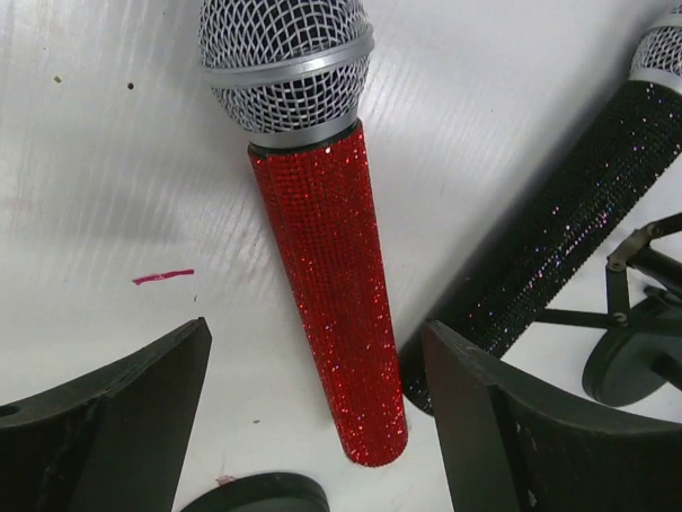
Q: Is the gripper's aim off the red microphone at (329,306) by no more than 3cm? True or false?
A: true
